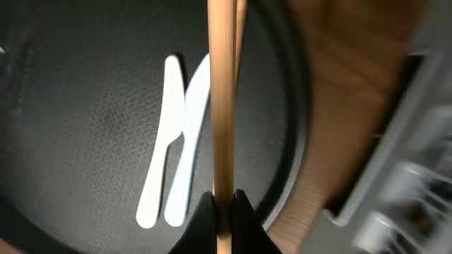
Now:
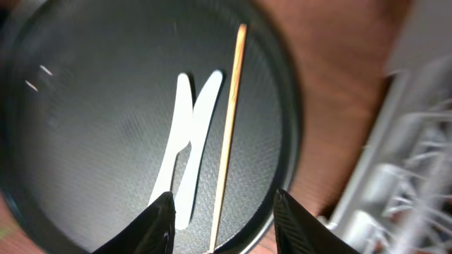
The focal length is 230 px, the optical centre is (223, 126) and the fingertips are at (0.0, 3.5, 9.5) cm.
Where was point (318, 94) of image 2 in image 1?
[326, 75]
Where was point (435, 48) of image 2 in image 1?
out of view
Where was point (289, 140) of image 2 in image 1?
[294, 130]
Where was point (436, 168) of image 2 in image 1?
out of view
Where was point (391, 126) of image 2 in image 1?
[416, 118]
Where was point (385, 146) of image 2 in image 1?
[408, 142]
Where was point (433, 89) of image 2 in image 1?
out of view
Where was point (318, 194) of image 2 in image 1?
[323, 186]
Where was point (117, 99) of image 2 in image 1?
[94, 85]
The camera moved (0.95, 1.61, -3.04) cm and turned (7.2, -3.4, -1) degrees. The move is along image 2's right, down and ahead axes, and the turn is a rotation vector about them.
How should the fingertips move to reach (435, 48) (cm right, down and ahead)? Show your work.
Match in image 1: out of view, so can't triangulate
Depth by eye ≈ 16.5 cm
Right of the camera ≈ 15.4 cm
Down from the camera ≈ -5.7 cm
From the fingertips = (right, down, depth) - fingertips = (15.4, -5.7, 16.5) - (0.0, 3.5, 9.5) = (15.4, -9.2, 7.0) cm
Would closing now pinch that exact spot? no
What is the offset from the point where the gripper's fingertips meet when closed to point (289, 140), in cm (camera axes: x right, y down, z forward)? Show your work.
Match in image 1: (294, 130)
Lens distortion: small
Without the rotation = (294, 130) rotated by (-7.2, 3.4, 1) degrees = (310, 161)
Parallax in x = 310 - 289 = 21 px
Pixels from centre = 310 - 223 = 87 px
Depth = (focal length × move right - pixels from centre × move ahead) / parallax = (230 × 0.95 - 87 × (-3.04)) / 21 = (218.5 - (-264.48)) / 21 = 482.98 / 21 = 23.0 cm
Right of the camera = (x - centre x) × depth / focal length = (289 - 223) × 23.0 / 230 = 6.6 cm
Down from the camera = (y - centre y) × depth / focal length = (140 - 126) × 23.0 / 230 = 1.4 cm
From the fingertips = (right, down, depth) - fingertips = (6.6, 1.4, 23.0) - (0.0, 3.5, 9.5) = (6.6, -2.1, 13.5) cm
Would closing now pinch that exact spot? no
